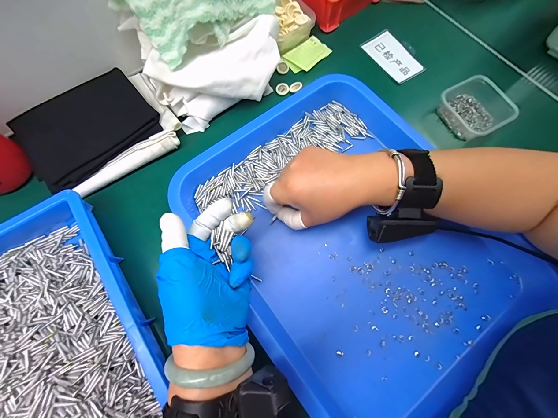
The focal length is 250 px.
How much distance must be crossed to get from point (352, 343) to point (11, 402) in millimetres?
320

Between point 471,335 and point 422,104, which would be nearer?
point 471,335

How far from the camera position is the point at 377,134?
34.3 cm

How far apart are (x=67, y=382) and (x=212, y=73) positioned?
0.356 m

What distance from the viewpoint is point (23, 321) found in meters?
0.248

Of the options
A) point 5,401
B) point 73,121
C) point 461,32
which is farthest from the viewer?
point 461,32

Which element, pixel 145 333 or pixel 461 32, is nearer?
pixel 145 333

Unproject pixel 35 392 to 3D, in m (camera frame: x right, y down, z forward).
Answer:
(-0.217, 0.164, 0.219)

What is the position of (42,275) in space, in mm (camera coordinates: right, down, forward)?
(-260, 73, 270)

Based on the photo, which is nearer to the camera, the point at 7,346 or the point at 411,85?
the point at 7,346

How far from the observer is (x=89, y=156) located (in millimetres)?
311

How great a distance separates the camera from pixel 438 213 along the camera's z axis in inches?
10.36

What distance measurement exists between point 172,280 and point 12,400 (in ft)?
0.660

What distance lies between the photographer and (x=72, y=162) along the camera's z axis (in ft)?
0.994

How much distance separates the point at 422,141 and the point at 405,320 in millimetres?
218

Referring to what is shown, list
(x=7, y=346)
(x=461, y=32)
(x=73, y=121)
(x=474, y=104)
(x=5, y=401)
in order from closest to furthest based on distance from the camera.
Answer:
(x=5, y=401), (x=7, y=346), (x=73, y=121), (x=474, y=104), (x=461, y=32)

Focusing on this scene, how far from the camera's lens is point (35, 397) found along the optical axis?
0.217 m

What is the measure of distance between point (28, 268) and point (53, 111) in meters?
0.199

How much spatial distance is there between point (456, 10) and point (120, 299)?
2.150 feet

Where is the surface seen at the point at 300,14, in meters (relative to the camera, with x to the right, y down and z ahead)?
(0.033, -0.300, 0.379)

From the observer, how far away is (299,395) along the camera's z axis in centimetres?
22.7

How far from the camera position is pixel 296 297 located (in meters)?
0.283

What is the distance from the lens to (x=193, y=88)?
12.04 inches
